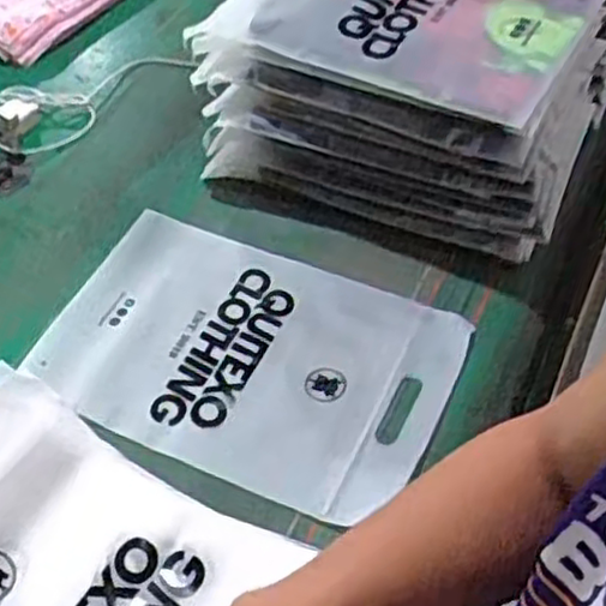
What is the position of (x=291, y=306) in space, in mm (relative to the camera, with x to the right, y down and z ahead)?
(-12, 4, 812)

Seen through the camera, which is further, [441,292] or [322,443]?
[441,292]

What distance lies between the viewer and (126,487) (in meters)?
0.65

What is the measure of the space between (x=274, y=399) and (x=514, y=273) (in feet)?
0.90

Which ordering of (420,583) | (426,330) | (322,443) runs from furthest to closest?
(426,330), (322,443), (420,583)

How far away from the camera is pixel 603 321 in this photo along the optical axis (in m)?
0.87

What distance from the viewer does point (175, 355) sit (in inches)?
30.61

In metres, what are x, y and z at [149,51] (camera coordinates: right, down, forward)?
(-0.198, -0.325, 1.090)

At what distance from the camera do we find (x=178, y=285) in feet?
2.77

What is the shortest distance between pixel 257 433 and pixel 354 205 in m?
0.28

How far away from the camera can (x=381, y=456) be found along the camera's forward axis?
27.60 inches

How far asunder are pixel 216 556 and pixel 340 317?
0.27m

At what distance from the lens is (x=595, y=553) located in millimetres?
355

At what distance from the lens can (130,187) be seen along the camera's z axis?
911mm

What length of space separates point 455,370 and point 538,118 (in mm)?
228

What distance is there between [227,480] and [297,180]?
1.112ft

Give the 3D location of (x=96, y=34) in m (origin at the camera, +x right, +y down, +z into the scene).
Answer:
(-0.271, -0.353, 1.109)

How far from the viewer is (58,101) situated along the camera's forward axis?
1015 mm

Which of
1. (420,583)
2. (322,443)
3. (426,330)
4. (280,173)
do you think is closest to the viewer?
(420,583)

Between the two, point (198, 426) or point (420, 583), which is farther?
point (198, 426)

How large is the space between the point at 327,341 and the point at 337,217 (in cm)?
16.4

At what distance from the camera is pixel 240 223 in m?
0.92
